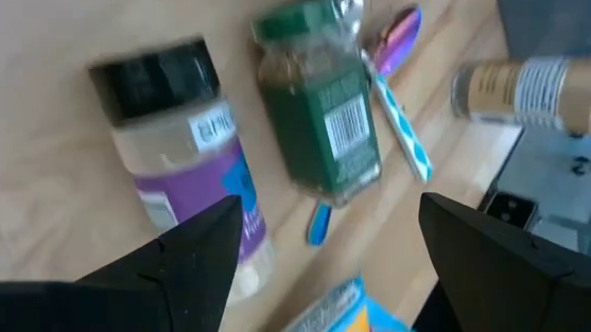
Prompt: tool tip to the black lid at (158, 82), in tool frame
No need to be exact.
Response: left by 6 cm / up by 4 cm / forward by 2 cm

